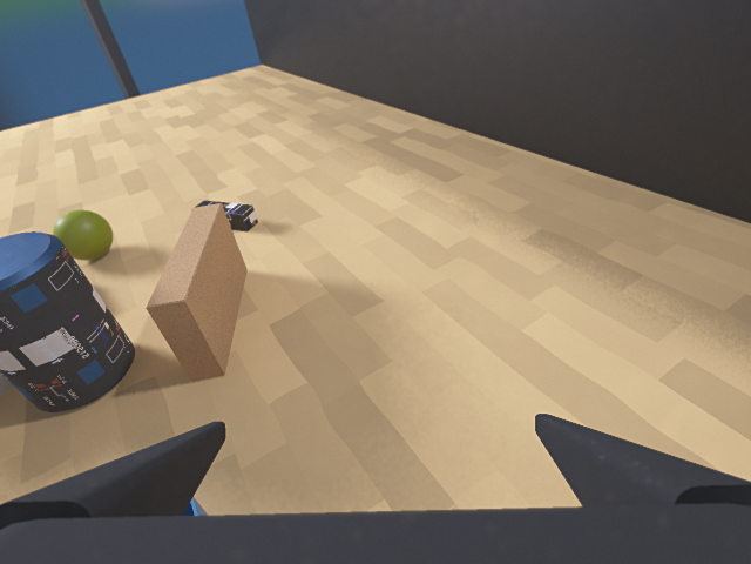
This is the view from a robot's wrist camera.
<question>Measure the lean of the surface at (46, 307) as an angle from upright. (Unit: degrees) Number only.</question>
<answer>0</answer>
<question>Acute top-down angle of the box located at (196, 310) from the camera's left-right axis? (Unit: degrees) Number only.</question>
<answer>84</answer>
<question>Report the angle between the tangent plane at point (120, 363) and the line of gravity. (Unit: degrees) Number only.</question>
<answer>0</answer>
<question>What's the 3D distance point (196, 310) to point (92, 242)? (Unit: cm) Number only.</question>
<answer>24.7</answer>
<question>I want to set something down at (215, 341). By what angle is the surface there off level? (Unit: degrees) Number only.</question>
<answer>90</answer>
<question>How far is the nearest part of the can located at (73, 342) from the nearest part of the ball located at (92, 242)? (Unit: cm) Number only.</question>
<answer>13.3</answer>
